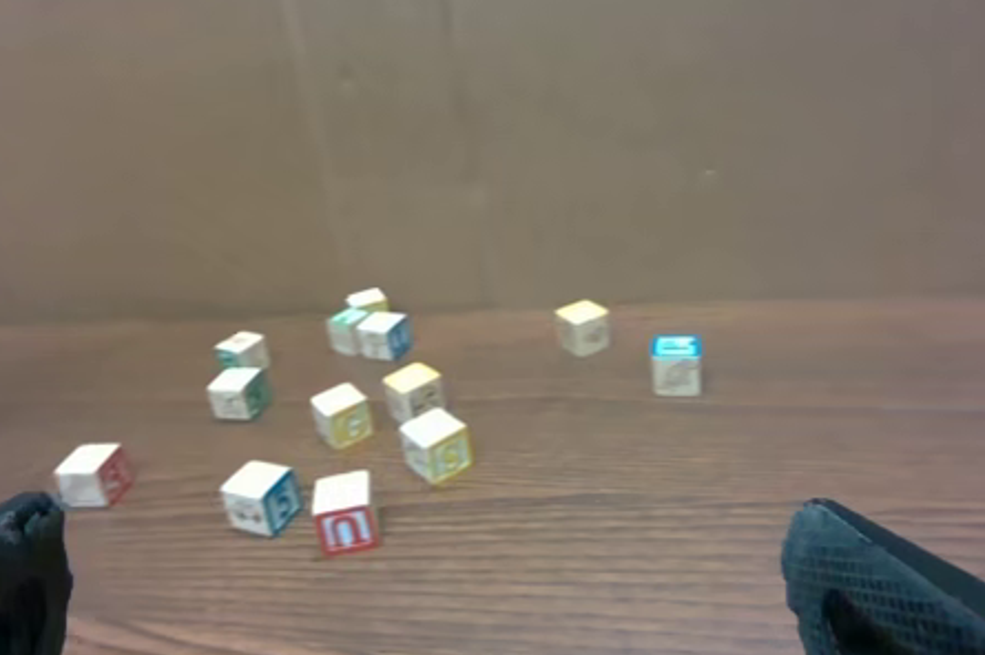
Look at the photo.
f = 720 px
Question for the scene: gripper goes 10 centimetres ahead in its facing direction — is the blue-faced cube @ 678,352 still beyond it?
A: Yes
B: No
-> A
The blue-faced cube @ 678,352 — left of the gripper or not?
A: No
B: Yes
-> A
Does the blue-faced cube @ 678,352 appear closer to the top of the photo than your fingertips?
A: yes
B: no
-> A
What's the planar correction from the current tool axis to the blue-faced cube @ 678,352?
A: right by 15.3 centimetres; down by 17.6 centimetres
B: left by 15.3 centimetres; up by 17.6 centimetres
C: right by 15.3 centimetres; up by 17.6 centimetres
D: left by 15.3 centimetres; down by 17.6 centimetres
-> A
